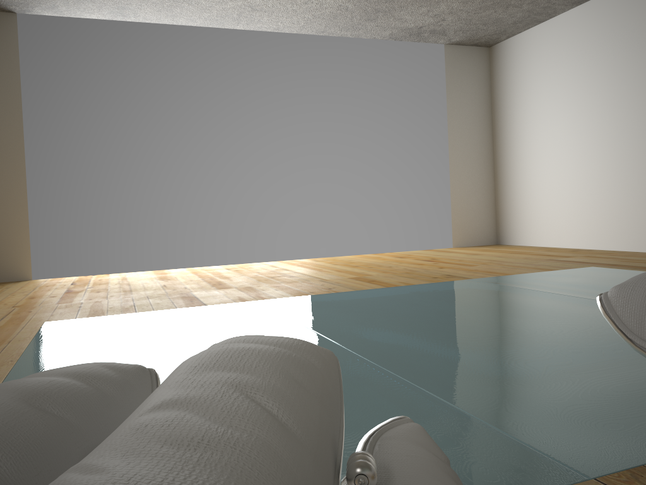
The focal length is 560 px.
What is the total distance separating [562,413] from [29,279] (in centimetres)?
507

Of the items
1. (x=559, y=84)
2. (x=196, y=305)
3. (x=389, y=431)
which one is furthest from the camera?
(x=559, y=84)

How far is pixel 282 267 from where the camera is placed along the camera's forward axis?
17.2 ft

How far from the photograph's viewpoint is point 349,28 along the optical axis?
5.99 m

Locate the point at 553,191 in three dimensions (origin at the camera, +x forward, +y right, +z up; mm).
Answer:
(6064, 2501, 369)

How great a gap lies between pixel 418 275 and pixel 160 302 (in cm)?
183

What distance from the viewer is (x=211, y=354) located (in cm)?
36

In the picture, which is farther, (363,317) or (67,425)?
(363,317)

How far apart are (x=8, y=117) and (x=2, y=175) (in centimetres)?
53

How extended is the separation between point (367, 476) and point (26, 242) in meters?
5.54

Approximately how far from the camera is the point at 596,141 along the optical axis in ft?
18.0

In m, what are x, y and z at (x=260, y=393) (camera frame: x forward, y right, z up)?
(0.30, -0.03, -0.09)

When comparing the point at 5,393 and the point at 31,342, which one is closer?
the point at 5,393

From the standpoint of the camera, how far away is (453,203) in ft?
22.2

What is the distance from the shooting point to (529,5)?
5.56 metres

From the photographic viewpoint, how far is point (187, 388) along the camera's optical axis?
0.98 feet

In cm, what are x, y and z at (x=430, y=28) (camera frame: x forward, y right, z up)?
(611, 118, 215)

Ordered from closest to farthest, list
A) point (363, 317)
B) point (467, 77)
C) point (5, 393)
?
point (5, 393)
point (363, 317)
point (467, 77)

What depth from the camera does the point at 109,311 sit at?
311 centimetres

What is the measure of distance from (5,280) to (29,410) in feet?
17.9

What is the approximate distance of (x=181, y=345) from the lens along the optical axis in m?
2.16

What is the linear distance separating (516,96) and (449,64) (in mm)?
886

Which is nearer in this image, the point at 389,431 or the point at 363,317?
the point at 389,431
